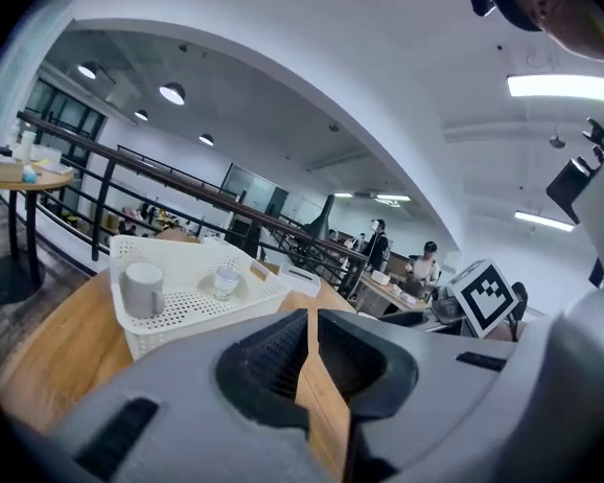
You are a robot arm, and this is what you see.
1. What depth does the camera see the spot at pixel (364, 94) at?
Approximately 1.15m.
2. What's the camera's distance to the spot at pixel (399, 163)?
Approximately 1.51m.
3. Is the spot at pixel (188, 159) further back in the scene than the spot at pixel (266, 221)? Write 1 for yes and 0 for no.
1
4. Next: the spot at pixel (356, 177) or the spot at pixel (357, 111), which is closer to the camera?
The spot at pixel (357, 111).
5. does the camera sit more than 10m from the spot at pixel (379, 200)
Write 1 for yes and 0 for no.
0
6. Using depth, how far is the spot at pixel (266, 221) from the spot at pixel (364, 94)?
Approximately 1.61m.
